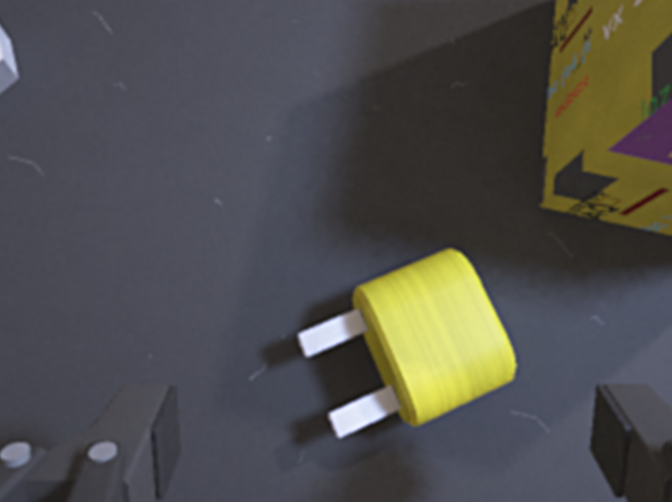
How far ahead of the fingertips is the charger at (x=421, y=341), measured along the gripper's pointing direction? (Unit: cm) 3.2 centimeters.
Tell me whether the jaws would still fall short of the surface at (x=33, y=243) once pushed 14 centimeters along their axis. No.
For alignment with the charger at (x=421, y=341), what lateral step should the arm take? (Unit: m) Right by 0.011 meters.
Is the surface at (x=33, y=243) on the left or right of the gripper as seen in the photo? Left.
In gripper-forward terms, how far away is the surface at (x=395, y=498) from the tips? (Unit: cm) 2.9 centimeters.
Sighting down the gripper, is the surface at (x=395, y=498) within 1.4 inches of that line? No.
